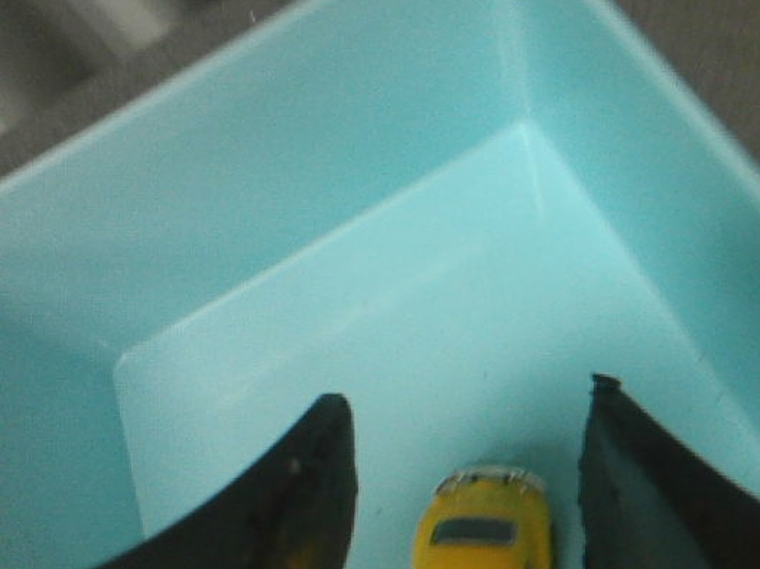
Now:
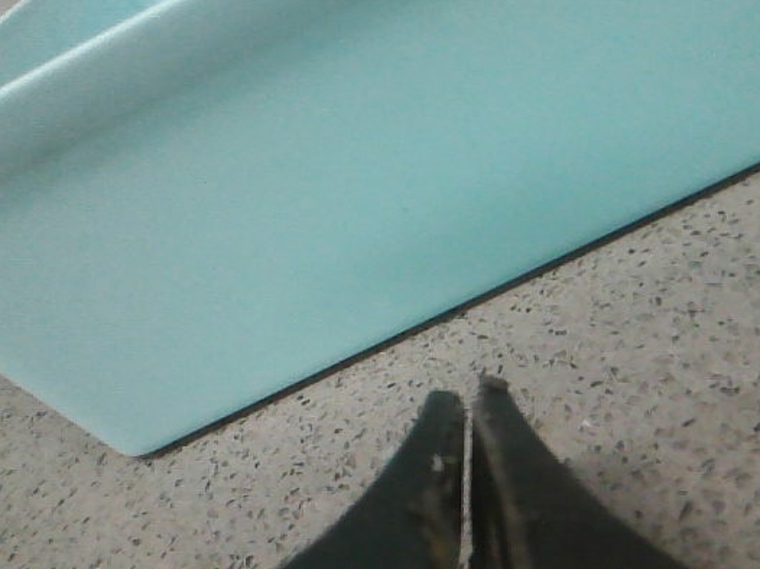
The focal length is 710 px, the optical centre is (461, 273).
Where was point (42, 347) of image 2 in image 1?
out of view
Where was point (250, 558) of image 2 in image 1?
out of view
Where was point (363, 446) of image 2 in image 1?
out of view
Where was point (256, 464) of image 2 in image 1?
out of view
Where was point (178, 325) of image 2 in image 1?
out of view
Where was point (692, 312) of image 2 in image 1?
out of view
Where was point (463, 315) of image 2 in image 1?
out of view
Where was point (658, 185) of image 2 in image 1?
out of view
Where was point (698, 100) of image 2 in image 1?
out of view
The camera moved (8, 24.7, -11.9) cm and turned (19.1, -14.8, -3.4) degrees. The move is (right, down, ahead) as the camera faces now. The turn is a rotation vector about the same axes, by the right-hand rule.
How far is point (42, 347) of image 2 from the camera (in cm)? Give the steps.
Same point in image 1: out of view, so can't triangulate
Depth: about 17.0 cm
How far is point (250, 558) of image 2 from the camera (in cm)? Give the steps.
Same point in image 1: out of view, so can't triangulate
Depth: about 16.4 cm
